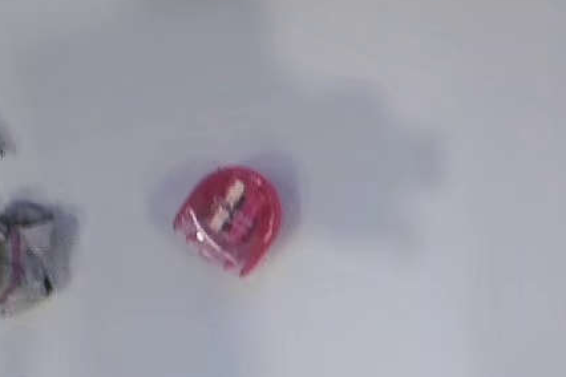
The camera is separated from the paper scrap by 25cm.
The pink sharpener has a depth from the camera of 26cm.
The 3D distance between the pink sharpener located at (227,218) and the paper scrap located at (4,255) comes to 8cm.
